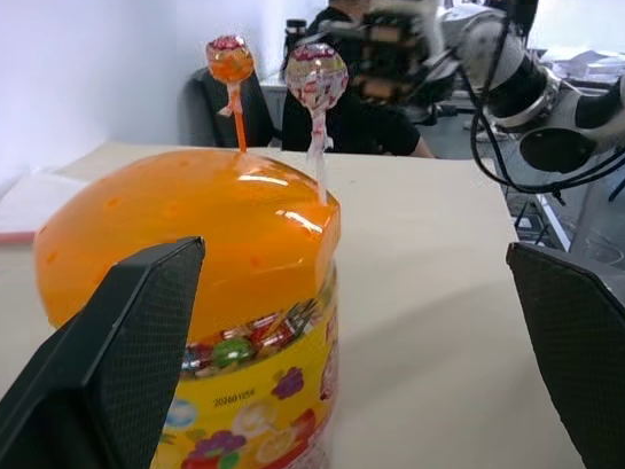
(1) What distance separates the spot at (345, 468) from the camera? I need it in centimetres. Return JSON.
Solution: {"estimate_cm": 30.9}
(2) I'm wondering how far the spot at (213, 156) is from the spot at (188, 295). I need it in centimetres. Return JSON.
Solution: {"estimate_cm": 15.1}
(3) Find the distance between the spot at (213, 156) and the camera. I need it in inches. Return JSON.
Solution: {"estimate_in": 9.2}
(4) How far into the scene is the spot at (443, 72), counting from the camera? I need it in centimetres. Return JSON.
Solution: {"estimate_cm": 34.8}
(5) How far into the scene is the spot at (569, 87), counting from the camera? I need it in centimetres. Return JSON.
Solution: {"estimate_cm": 40.3}
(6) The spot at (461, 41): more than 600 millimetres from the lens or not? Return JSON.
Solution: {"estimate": false}
